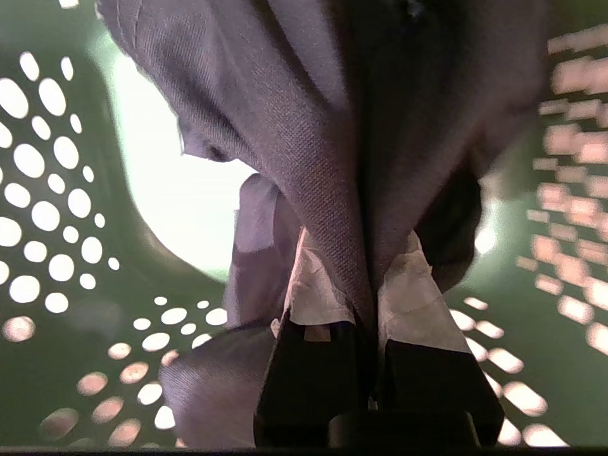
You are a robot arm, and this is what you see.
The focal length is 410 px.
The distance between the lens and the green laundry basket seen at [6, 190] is 10.5 in.
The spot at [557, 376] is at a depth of 8.3 in.
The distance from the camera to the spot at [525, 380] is 8.9 in.
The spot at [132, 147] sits 13.1 in from the camera.
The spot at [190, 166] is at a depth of 13.5 in.
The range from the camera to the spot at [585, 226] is 7.8 in.
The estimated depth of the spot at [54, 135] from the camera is 11.5 in.
